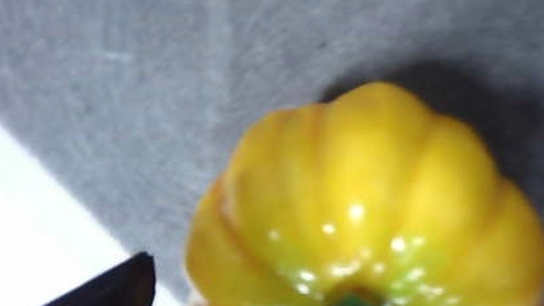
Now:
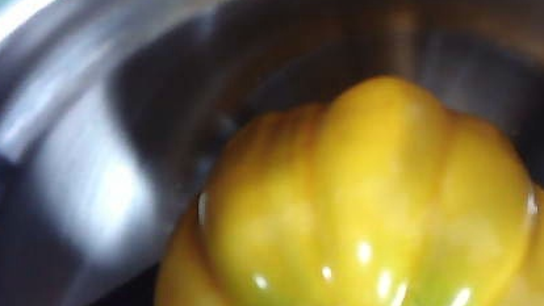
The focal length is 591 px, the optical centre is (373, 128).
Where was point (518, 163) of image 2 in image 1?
moved
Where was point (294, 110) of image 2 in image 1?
moved
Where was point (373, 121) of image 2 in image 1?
moved
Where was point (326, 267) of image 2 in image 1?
moved
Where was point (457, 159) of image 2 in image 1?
moved
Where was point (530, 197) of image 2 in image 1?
moved
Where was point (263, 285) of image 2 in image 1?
moved
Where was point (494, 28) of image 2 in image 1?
out of view
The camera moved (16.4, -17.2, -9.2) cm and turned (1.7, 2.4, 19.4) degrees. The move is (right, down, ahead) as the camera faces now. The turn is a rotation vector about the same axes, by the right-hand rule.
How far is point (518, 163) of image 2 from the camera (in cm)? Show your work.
In image 1: it moved, so can't triangulate
Depth by eye ≈ 10.3 cm
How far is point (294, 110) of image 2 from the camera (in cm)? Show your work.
In image 1: it moved, so can't triangulate
Depth by eye ≈ 10.6 cm
